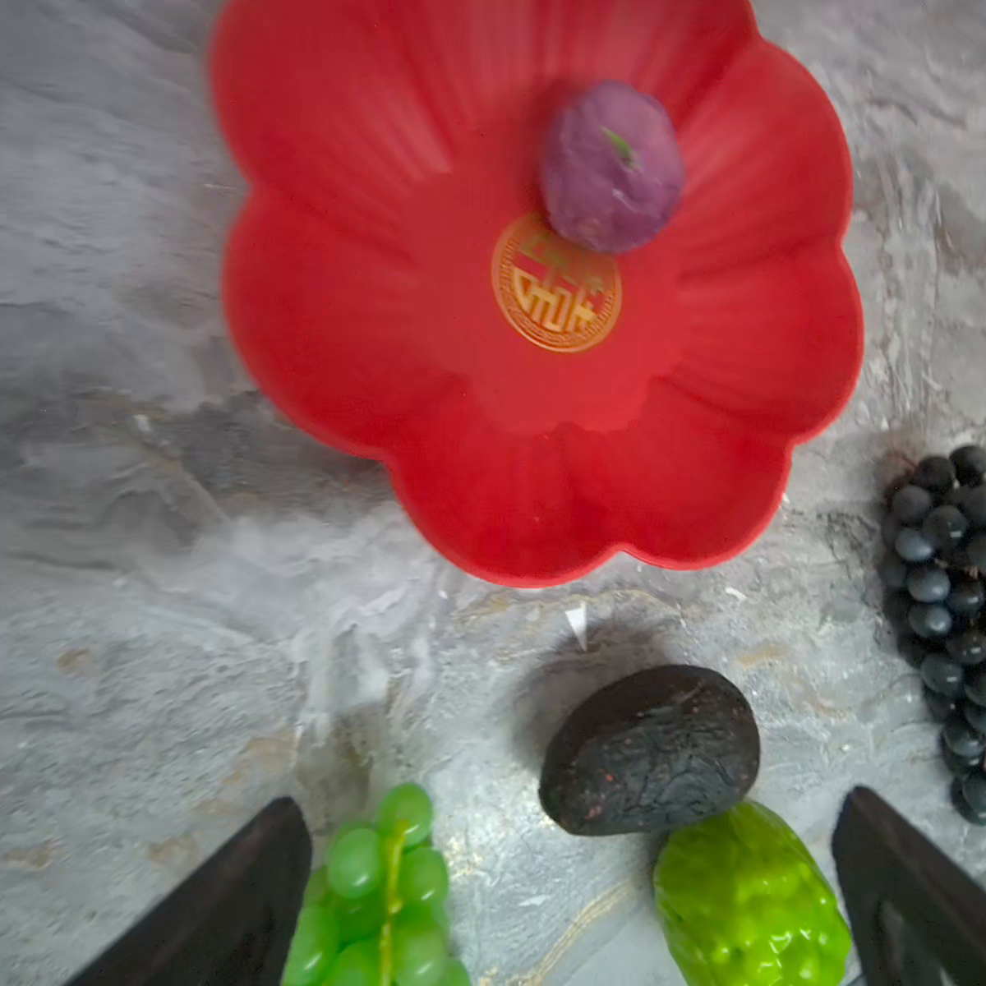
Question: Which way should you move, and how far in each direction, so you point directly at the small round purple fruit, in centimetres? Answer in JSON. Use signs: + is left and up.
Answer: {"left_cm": -1.4, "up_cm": 10.3}

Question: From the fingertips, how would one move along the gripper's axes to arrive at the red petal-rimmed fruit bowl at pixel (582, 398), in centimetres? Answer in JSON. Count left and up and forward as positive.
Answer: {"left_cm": -0.5, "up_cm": 1.5, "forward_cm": 17.9}

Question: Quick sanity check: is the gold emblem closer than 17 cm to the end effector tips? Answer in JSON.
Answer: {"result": false}

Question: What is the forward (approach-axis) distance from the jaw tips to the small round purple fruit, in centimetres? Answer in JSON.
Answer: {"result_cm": 16.9}

